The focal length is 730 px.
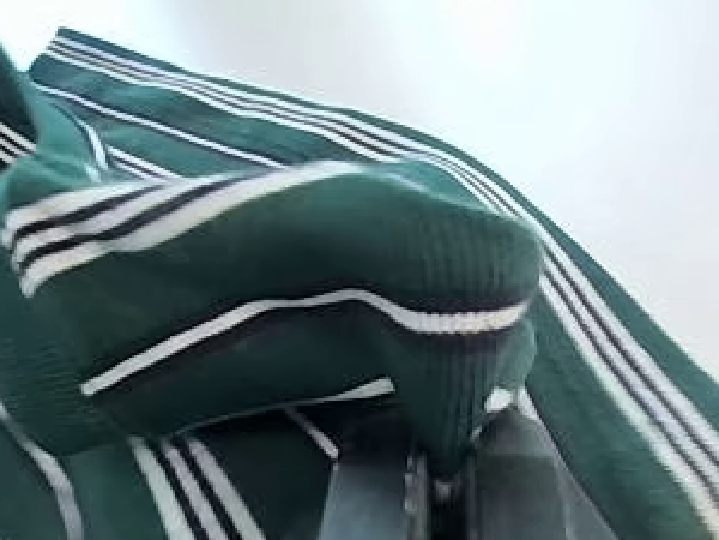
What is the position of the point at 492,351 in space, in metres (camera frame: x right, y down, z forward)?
(0.014, 0.009, 0.076)

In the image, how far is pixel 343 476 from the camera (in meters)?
0.071

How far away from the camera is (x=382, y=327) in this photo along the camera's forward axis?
8.0 cm

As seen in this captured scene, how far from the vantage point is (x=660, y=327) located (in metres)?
0.146

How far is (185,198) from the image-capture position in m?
0.093

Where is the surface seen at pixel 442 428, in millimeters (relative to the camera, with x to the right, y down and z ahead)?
(9, 17, 76)

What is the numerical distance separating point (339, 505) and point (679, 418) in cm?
8.4

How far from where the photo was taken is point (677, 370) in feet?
0.445

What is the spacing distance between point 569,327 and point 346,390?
0.230ft

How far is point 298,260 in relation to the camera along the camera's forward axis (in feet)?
0.279

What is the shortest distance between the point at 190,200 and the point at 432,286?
3.4 cm

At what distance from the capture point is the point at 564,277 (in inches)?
6.44

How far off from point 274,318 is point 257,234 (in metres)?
0.011

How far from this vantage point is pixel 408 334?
7.8cm

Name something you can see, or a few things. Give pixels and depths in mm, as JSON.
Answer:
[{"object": "cloth", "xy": [372, 315], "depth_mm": 82}]
